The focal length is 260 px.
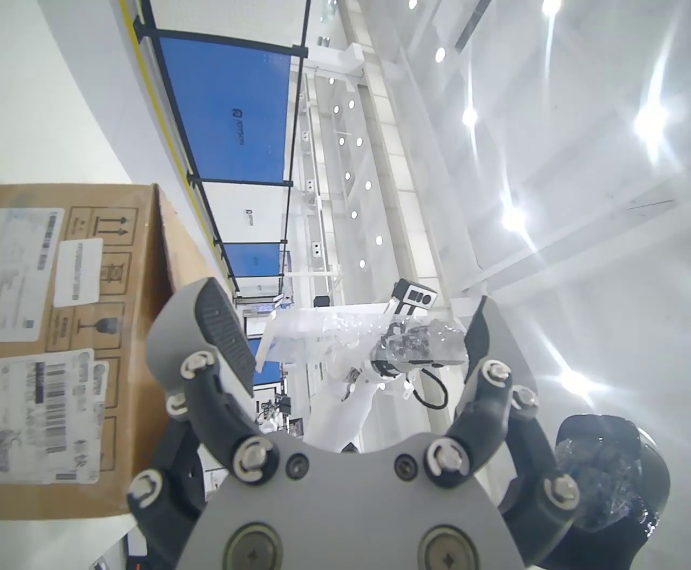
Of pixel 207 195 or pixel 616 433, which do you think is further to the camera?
pixel 207 195

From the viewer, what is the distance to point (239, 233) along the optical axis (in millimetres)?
3931

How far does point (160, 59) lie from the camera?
1733mm

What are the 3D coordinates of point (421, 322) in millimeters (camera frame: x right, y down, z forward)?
(86, 48, 325)

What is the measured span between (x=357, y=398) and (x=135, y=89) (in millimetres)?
2420

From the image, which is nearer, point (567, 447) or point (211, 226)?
point (567, 447)

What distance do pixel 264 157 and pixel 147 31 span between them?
130.2 cm

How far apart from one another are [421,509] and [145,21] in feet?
8.771

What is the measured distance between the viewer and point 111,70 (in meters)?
1.334

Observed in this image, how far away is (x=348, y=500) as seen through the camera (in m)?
0.054

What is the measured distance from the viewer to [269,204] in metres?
3.435

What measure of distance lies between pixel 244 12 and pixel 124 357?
7.857ft

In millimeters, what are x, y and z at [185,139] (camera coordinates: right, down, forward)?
(-1592, -1380, 2365)

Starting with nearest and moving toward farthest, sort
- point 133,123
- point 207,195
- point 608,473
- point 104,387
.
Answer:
point 104,387
point 608,473
point 133,123
point 207,195

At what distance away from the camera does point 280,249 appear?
459.7 centimetres

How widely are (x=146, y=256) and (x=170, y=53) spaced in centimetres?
252.2

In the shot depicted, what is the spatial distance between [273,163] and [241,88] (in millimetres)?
827

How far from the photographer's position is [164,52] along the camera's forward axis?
1.699m

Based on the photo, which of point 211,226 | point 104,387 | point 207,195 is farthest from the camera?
point 211,226

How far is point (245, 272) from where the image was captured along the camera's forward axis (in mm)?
5271

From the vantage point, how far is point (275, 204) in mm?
3452

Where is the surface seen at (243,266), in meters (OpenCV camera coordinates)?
(-2.136, -0.357, 4.986)
